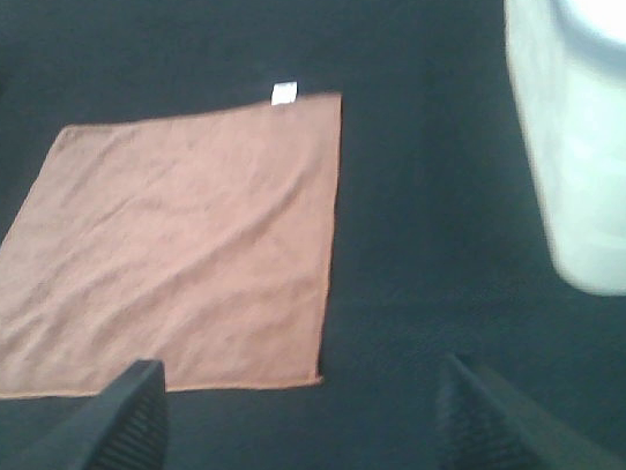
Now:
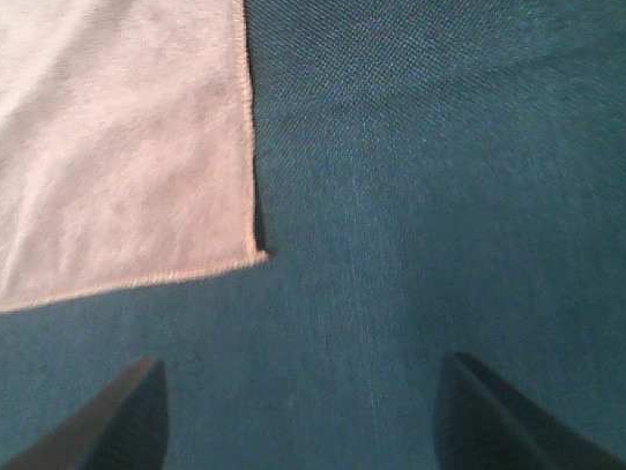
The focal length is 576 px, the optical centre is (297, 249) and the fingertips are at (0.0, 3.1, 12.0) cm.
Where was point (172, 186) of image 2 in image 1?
[267, 332]
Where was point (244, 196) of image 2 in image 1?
[313, 344]
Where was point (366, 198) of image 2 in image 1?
[392, 358]
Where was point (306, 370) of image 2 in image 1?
[337, 456]
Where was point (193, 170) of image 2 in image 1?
[283, 325]
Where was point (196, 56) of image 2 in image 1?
[299, 264]
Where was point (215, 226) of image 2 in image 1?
[290, 359]
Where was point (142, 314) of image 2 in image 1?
[228, 406]
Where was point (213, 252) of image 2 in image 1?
[286, 374]
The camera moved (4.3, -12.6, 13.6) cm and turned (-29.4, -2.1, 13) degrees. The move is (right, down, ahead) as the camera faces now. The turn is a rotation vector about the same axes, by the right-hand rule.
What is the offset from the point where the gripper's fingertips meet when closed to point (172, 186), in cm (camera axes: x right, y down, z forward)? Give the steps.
Match in image 1: (267, 332)
Lens distortion: small
With the camera's turn undone = (267, 332) rotated by (29.4, 2.1, -13) degrees = (272, 31)
Disparity in y = 31 - 186 = -155 px
Pixels from centre = 31 - 249 = -218 px
Depth = (focal length · move down - pixels from centre · move ahead) / disparity = (576 · (-12.6) - (-218) · 13.6) / (-155) = (-7257.6 - (-2964.8)) / (-155) = -4292.8 / (-155) = 27.7 cm
Right of the camera = (x - centre x) · depth / focal length = (172 - 297) · 27.7 / 576 = -6.0 cm
Down from the camera = (y - centre y) · depth / focal length = (186 - 249) · 27.7 / 576 = -3.0 cm
From the fingertips = (right, down, depth) - fingertips = (-6.0, -3.0, 27.7) - (0.0, 3.1, 12.0) = (-6.0, -6.1, 15.7) cm
If I closed now, would that point be between the fingertips? no
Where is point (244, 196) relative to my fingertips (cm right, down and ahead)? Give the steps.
Match in image 1: (313, 344)
Lens distortion: small
With the camera's turn undone = (313, 344) rotated by (29.4, 2.1, -13) degrees = (323, 32)
Disparity in y = 32 - 196 = -164 px
Pixels from centre = 32 - 249 = -217 px
Depth = (focal length · move down - pixels from centre · move ahead) / disparity = (576 · (-12.6) - (-217) · 13.6) / (-164) = (-7257.6 - (-2951.2)) / (-164) = -4306.4 / (-164) = 26.3 cm
Right of the camera = (x - centre x) · depth / focal length = (244 - 297) · 26.3 / 576 = -2.4 cm
Down from the camera = (y - centre y) · depth / focal length = (196 - 249) · 26.3 / 576 = -2.4 cm
From the fingertips = (right, down, depth) - fingertips = (-2.4, -2.4, 26.3) - (0.0, 3.1, 12.0) = (-2.4, -5.5, 14.3) cm
If I closed now, would that point be between the fingertips? no
